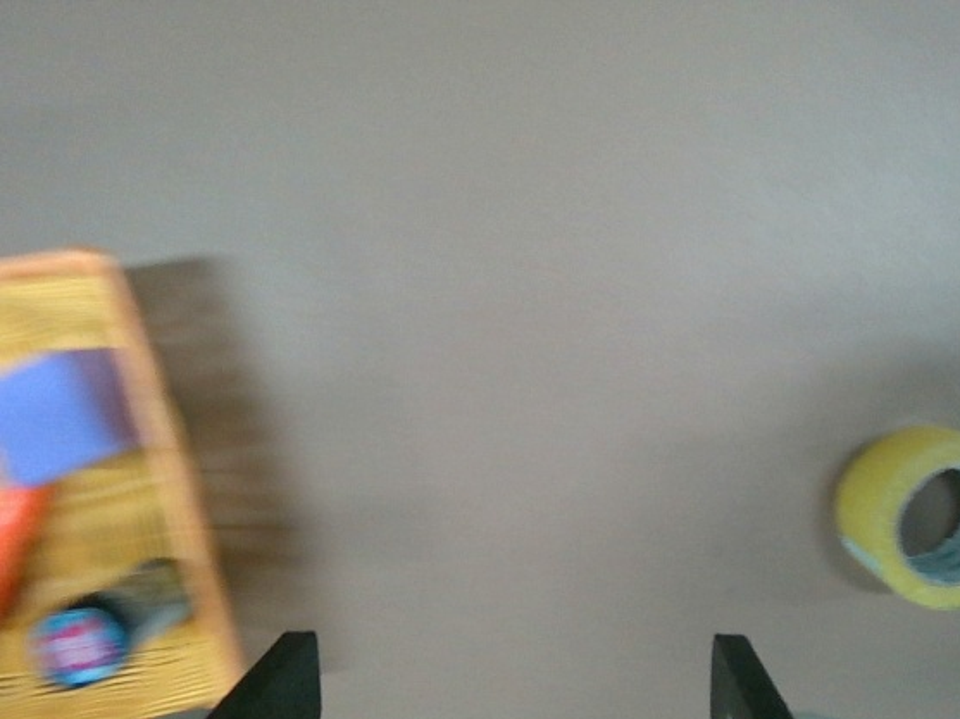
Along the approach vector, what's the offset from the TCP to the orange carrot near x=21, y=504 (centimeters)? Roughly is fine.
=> 24 cm.
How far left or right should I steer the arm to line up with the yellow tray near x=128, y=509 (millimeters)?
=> Left 266 mm.
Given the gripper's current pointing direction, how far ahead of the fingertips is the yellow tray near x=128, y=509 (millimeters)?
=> 261 mm.
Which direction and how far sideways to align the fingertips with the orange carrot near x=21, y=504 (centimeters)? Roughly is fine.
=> Left 32 cm.
